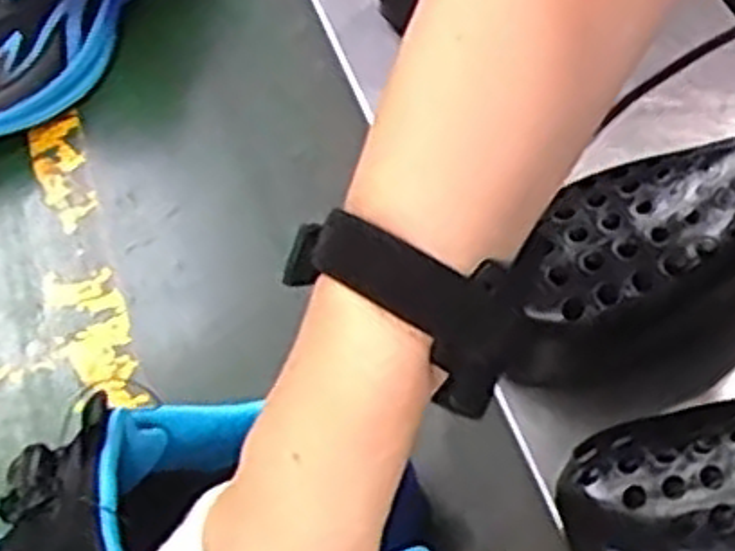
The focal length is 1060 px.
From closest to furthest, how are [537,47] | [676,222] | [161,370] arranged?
[537,47], [676,222], [161,370]

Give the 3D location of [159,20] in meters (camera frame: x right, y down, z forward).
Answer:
(-0.138, -0.172, 0.730)

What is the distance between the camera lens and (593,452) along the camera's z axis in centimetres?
45.3

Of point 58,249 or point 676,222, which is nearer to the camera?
point 676,222

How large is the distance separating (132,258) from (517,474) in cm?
25.3

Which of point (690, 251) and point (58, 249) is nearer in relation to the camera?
point (690, 251)

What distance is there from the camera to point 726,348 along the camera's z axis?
1.627ft

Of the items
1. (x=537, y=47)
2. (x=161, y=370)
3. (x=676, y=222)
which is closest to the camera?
(x=537, y=47)

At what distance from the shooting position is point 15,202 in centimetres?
67.5

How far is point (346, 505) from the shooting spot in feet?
1.011

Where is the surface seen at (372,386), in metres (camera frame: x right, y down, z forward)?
(0.002, 0.031, 0.304)

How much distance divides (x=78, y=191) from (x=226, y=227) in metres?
0.095

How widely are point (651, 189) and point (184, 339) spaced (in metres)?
0.267

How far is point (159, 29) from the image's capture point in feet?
2.379

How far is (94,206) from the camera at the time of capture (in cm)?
64.1

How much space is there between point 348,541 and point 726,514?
0.176 m

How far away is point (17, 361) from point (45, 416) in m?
0.037

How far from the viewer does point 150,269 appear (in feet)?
2.010

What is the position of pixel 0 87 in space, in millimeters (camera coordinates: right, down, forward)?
(-215, -113, 659)

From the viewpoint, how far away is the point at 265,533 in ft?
1.025

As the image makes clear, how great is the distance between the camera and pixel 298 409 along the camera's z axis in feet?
1.025

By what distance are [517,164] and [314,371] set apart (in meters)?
0.084

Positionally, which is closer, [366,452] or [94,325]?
[366,452]
